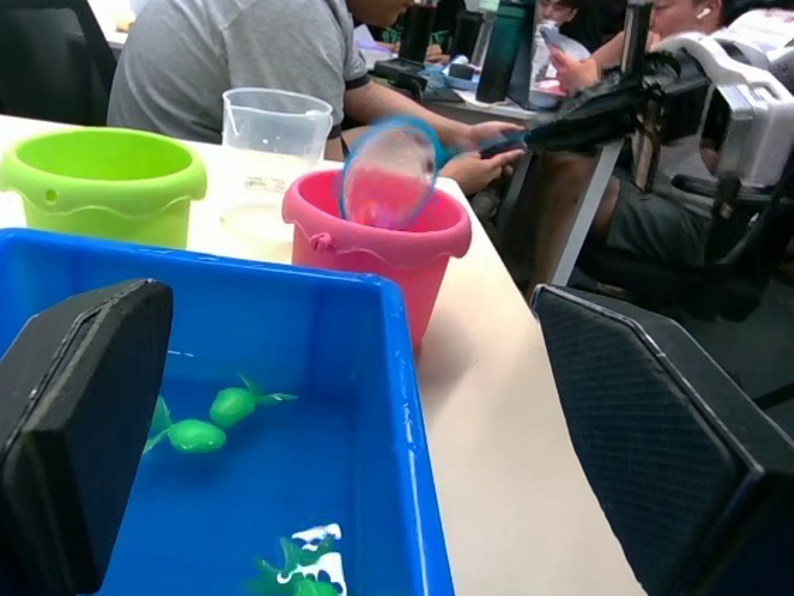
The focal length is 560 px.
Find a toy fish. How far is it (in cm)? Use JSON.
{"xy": [235, 403], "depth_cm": 26.7}
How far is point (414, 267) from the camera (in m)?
0.309
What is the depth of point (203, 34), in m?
0.860
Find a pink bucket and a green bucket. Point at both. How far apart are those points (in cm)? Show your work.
Pink bucket: pixel (410, 258), depth ≈ 30.5 cm
Green bucket: pixel (135, 189), depth ≈ 31.1 cm
Offset in the image plane ≈ 15.8 cm
Depth offset = 31.1 - 30.5 = 0.6 cm
Straight-line distance = √(offset in the image plane² + depth offset²) = √(15.8² + 0.6²) = 15.8 cm
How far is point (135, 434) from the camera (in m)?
0.076
